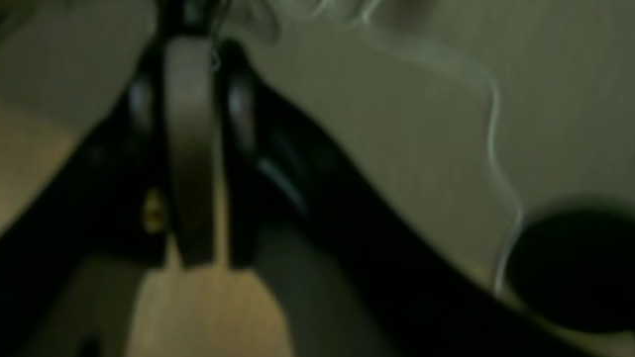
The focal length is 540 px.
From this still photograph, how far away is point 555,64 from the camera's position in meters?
0.553

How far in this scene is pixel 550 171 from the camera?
1.945 ft

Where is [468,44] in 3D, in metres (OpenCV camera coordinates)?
(0.142, -0.132, 0.551)

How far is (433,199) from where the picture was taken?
0.615m

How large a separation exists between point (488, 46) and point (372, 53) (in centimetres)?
10.7

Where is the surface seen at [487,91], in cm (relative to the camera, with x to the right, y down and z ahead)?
(16.2, -8.8, 56.7)

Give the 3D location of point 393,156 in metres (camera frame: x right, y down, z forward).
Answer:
(0.076, -0.025, 0.600)

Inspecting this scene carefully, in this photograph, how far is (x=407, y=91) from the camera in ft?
1.878

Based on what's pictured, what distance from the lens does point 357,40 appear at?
1.826ft

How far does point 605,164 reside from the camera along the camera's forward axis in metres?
0.586

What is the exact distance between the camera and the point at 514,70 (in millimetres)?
558

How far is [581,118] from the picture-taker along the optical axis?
57.1cm

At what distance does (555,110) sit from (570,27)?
79mm

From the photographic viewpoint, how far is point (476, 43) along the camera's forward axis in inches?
21.67
